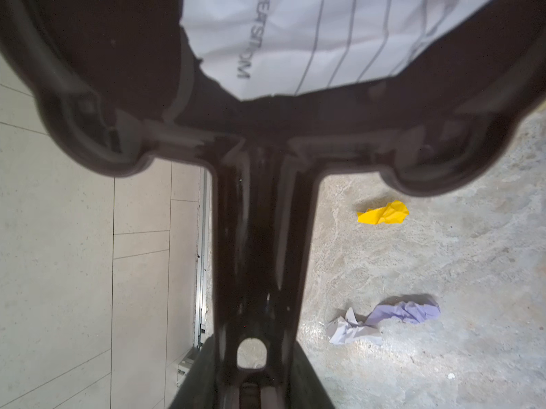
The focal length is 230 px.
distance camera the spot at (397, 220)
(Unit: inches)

14.0 in

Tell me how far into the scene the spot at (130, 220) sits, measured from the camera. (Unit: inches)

14.3 in

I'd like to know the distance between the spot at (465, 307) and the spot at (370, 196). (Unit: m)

0.185 m

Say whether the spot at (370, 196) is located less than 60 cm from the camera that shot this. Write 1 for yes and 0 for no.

1

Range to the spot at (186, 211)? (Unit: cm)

48.8 cm

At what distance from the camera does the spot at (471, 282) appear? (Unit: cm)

33.8 cm

